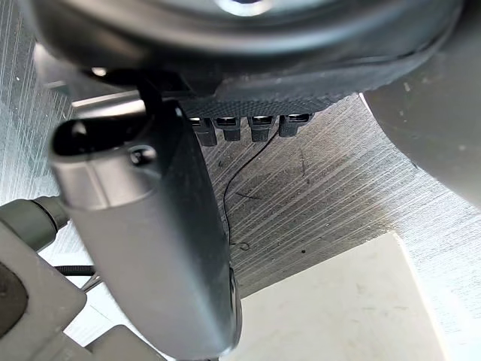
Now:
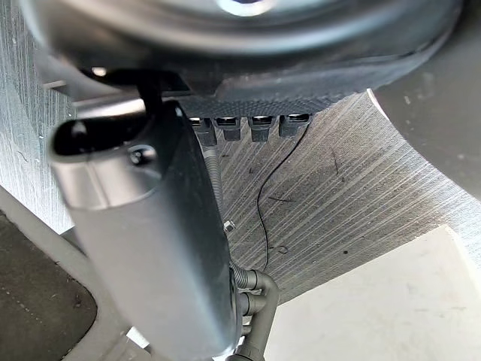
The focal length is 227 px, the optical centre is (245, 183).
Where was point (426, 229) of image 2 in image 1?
[376, 233]
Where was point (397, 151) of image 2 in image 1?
[358, 159]
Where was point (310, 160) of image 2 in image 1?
[279, 159]
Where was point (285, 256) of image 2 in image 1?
[246, 252]
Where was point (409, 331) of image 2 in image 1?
[355, 328]
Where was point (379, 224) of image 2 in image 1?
[336, 226]
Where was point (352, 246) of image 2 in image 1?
[310, 246]
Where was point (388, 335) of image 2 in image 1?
[336, 331]
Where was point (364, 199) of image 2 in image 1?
[325, 202]
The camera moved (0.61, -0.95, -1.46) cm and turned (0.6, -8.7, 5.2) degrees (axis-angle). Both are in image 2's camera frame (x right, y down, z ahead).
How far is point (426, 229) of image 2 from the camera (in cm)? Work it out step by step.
Same point in image 1: (376, 233)
Lens distortion: small
Corrected for the turn = (376, 233) rotated by (-0.6, 8.7, -5.2) degrees = (432, 226)
Parallax in x = 432 - 426 = 6 px, too small to triangulate
Estimated depth ~ 63.1 cm
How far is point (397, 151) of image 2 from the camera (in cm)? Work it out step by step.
Same point in image 1: (358, 159)
Lens distortion: small
Corrected for the turn = (358, 159) rotated by (-0.6, 8.7, -5.2) degrees = (402, 147)
Parallax in x = 402 - 397 = 5 px, too small to triangulate
Estimated depth ~ 55.8 cm
